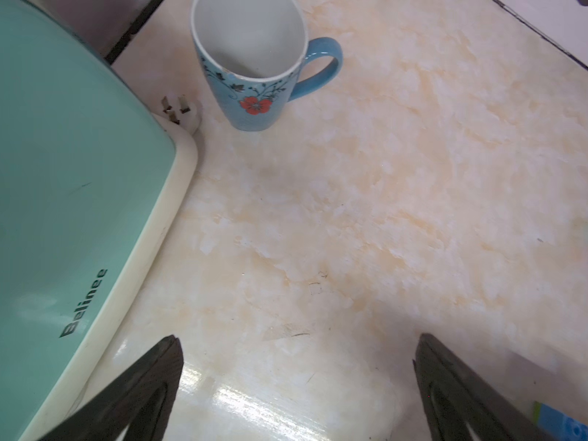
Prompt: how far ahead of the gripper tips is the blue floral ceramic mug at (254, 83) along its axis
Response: ~12.5 cm

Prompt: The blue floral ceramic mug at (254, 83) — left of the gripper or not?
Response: yes

